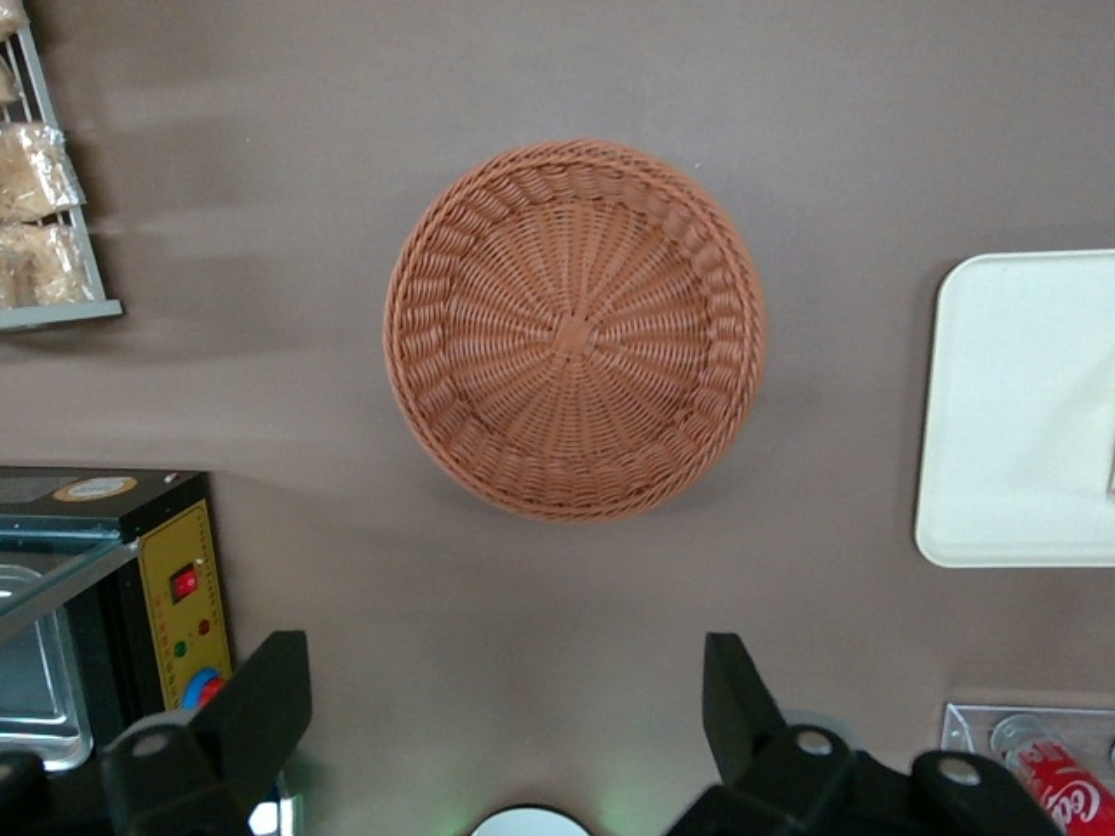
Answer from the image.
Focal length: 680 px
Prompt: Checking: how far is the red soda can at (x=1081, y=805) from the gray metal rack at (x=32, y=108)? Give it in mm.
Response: 1008mm

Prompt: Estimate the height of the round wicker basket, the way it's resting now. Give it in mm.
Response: 61mm

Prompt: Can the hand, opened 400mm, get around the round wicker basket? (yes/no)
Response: Yes

